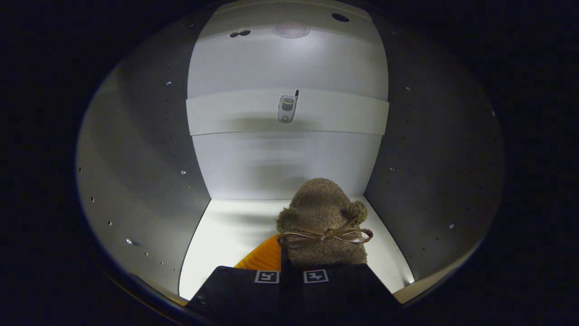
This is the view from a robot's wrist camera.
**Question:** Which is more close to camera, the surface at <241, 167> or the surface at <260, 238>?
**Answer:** the surface at <260, 238>

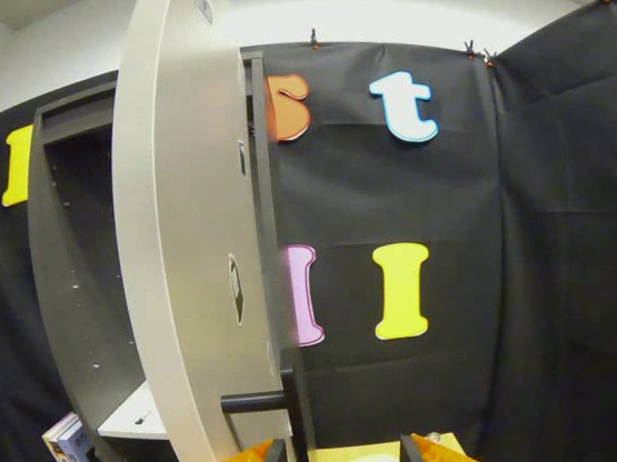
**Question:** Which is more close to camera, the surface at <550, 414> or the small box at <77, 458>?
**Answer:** the small box at <77, 458>

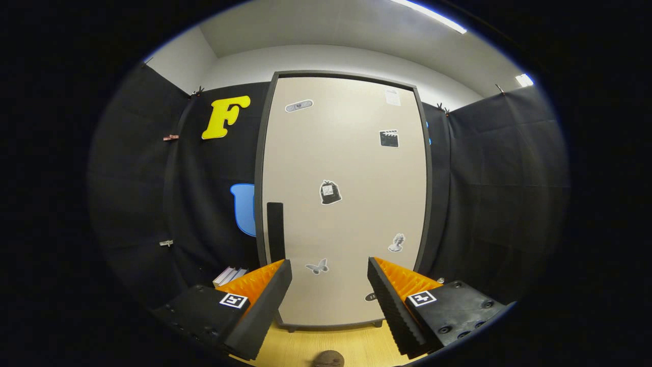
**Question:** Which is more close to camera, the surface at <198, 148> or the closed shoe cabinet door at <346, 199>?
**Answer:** the closed shoe cabinet door at <346, 199>

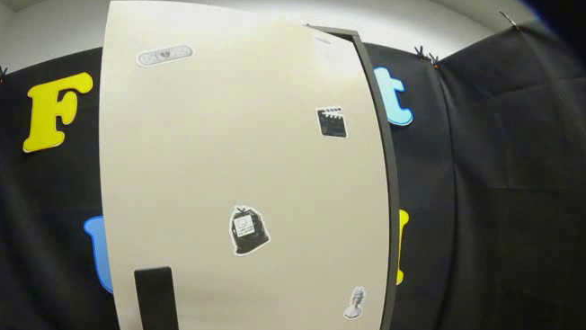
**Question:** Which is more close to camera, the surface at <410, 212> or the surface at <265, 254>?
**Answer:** the surface at <265, 254>

